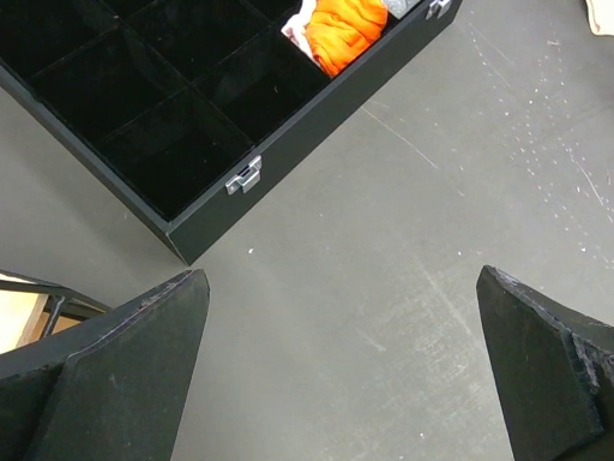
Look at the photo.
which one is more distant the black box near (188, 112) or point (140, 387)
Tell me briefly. It would be the black box near (188, 112).
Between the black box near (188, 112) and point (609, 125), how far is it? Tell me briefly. I'd say 15 inches.
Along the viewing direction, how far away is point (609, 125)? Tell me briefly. Around 17 inches.
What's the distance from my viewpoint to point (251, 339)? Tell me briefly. That's 14 inches.
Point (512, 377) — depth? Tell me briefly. Roughly 5 inches.
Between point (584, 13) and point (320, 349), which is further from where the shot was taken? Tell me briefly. Point (584, 13) is further away.
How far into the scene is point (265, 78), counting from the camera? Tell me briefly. 16 inches, roughly.
